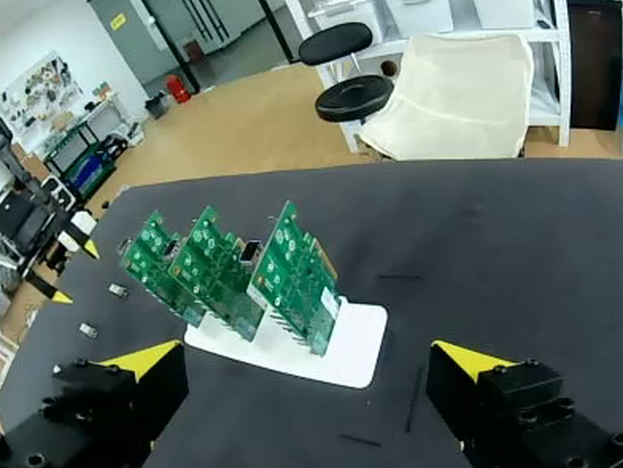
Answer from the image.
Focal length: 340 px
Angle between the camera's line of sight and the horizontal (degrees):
42°
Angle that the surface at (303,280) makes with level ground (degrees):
88°
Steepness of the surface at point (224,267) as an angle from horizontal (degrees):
87°
